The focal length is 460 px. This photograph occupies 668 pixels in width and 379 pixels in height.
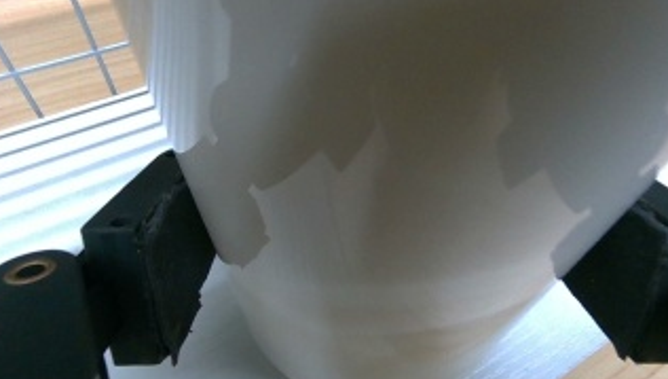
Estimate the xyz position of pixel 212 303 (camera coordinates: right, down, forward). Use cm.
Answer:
(-3.2, 3.0, 12.4)

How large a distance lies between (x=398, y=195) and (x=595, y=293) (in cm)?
5.9

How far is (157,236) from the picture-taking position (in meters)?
0.08

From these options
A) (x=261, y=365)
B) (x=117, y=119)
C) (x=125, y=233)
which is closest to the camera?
(x=125, y=233)

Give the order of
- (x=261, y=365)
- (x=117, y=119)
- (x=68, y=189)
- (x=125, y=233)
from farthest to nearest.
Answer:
(x=117, y=119), (x=68, y=189), (x=261, y=365), (x=125, y=233)

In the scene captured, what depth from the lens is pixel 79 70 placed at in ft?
0.67

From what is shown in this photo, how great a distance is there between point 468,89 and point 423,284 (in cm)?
3.2

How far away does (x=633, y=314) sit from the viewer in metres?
0.08

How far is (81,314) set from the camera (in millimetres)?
62

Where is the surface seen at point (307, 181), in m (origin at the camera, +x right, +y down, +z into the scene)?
(-0.003, -0.001, 0.052)

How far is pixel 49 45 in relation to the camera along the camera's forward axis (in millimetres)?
216

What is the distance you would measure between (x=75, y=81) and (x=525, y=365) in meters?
0.20

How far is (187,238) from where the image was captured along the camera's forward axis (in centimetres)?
8.6

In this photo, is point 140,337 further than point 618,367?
No

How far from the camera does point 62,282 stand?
0.220 ft

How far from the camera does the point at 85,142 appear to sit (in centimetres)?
17.4

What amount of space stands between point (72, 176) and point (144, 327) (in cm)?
10.8

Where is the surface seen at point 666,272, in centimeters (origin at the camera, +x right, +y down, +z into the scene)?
(5.3, 1.3, 7.1)

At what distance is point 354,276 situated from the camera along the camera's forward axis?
0.208 ft

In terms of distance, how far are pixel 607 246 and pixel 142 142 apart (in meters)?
0.15

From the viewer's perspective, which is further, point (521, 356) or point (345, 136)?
point (521, 356)

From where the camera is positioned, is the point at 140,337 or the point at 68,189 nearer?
the point at 140,337
